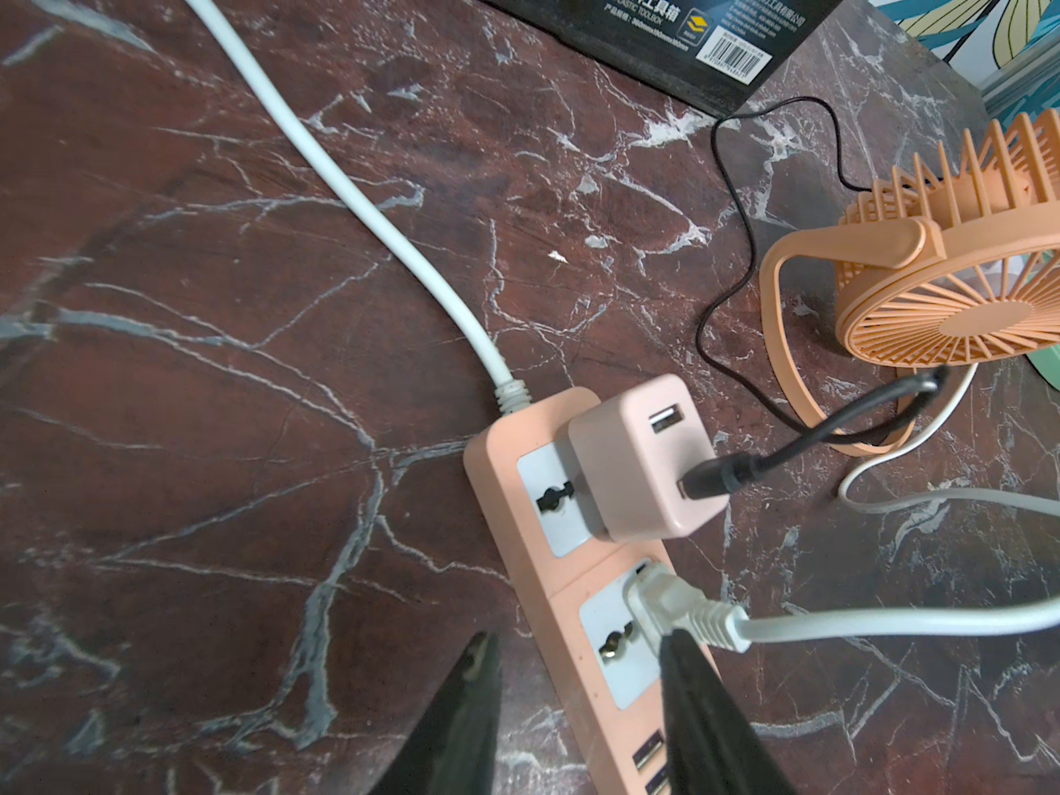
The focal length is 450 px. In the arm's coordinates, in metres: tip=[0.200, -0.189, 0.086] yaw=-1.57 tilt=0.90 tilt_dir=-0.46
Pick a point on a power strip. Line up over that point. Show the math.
Power strip: at (569, 570)
Spot straight below the gripper: (474, 609)
Error right in the picture ≈ 0.022 m
Error up in the picture ≈ 0.013 m
Picture right, in the arm's axes = (cos(yaw), sin(yaw)) = (cos(-1.57), sin(-1.57)) = (0.001, -1.000)
Picture up, in the arm's axes = (-sin(yaw), cos(yaw)) = (1.000, 0.001)
Move = error right * picture right + error up * picture up = 0.022 * (0.001, -1.000) + 0.013 * (1.000, 0.001) = (0.013, -0.022) m
Goal = tip + move = (0.200, -0.189) + (0.013, -0.022) = (0.213, -0.211) m
Distance to move = sqrt(0.013^2 + (-0.022)^2) = 0.026 m
Lined up before the move (within 0.02 m)? 0.026 >= 0.02, so no
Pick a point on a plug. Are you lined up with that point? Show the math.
Plug: at (640, 440)
Spot straight below the gripper: (474, 609)
Error right in the picture ≈ 0.019 m
Error up in the picture ≈ 0.045 m
Picture right, in the arm's axes = (cos(yaw), sin(yaw)) = (cos(-1.57), sin(-1.57)) = (0.001, -1.000)
Picture up, in the arm's axes = (-sin(yaw), cos(yaw)) = (1.000, 0.001)
Move = error right * picture right + error up * picture up = 0.019 * (0.001, -1.000) + 0.045 * (1.000, 0.001) = (0.045, -0.019) m
Goal = tip + move = (0.200, -0.189) + (0.045, -0.019) = (0.245, -0.208) m
Distance to move = sqrt(0.045^2 + (-0.019)^2) = 0.049 m
Lined up (within 0.02 m)? 0.049 >= 0.02, so no
